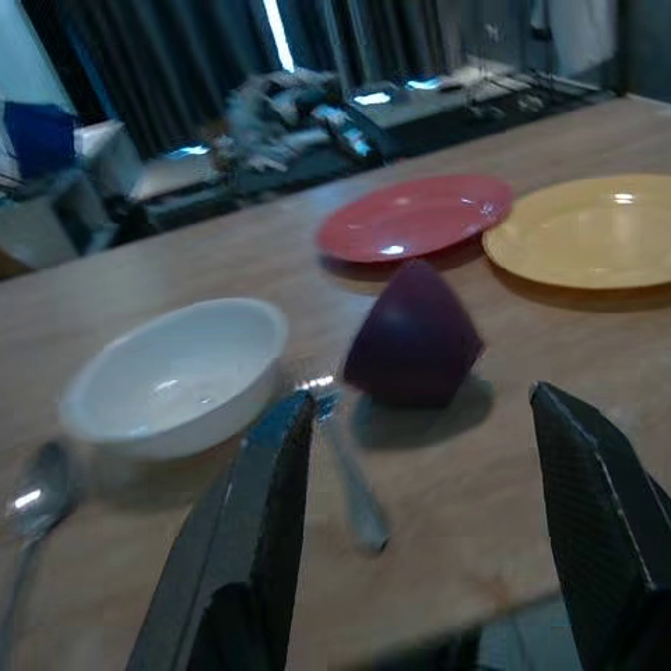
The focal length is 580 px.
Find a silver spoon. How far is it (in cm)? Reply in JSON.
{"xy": [46, 495], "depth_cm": 37.2}
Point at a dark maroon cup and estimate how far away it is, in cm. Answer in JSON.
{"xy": [417, 345], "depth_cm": 32.4}
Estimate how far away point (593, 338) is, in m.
0.393
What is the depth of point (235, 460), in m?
0.086
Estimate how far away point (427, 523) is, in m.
0.298
